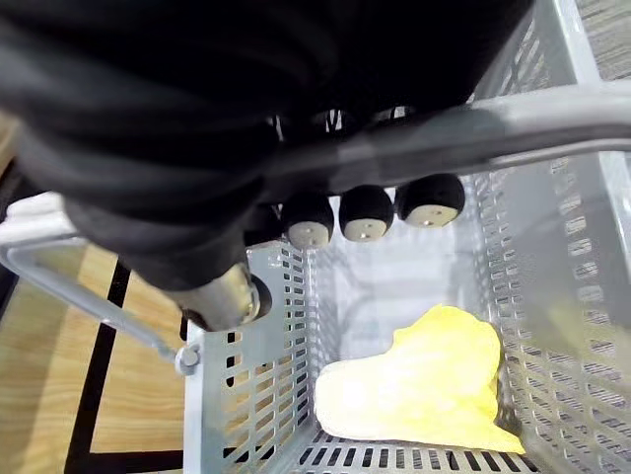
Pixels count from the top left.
Q1. Estimate the distance from the camera to the point at x=571, y=230. Measure in millimetres.
A1. ~168 mm

Q2. Is it more than 37 mm from the camera to the point at x=336, y=109?
A2. Yes

Q3. From the camera's point of view, is the point at x=593, y=214 more than 60 mm away?
A3. Yes

Q4. If I'm looking through this camera, how far away is the point at x=311, y=119 (millimetres)?
A4. ~76 mm

Q5. What's the 3D distance the point at x=593, y=214 to the point at x=431, y=296 (millimetres)?
A5. ~197 mm

Q6. Give me the direct distance from the point at x=544, y=417 to the point at x=336, y=109. Measure in millimetres.
A6. ~275 mm

Q7. What distance is the point at x=51, y=99 from the camera at (millimetres)?
A7. ~39 mm

Q8. the depth at the point at x=544, y=417 (millimetres)?
A8. ~219 mm

